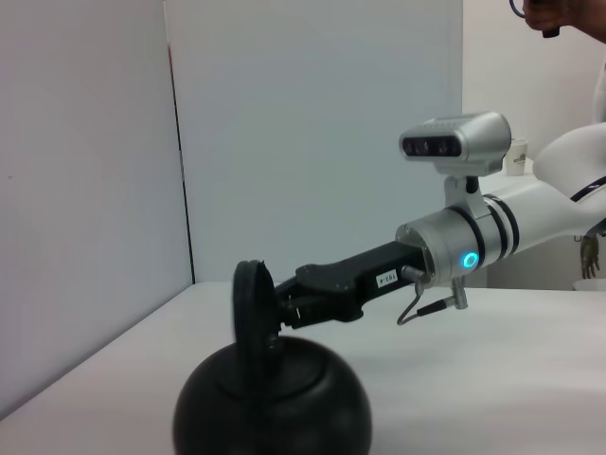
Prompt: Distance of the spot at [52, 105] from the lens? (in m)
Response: The camera is 0.600 m from the spot at [52, 105].

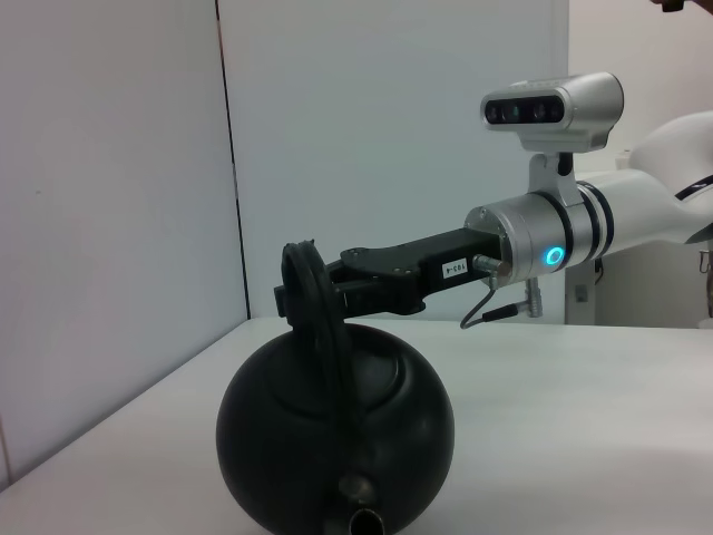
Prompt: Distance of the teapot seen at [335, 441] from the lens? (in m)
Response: The camera is 0.328 m from the teapot seen at [335, 441].

